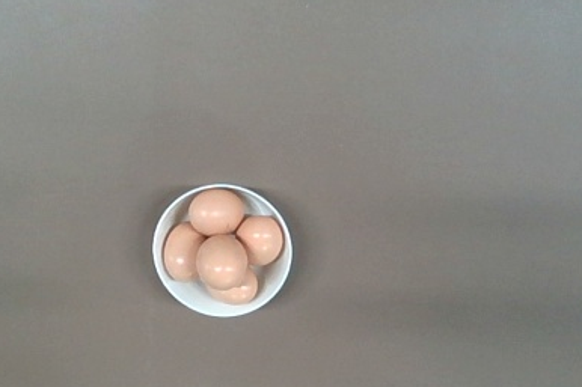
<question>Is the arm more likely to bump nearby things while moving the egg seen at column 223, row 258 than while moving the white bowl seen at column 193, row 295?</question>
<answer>no</answer>
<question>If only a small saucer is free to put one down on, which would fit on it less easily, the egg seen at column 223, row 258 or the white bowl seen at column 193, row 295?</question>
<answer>the white bowl</answer>
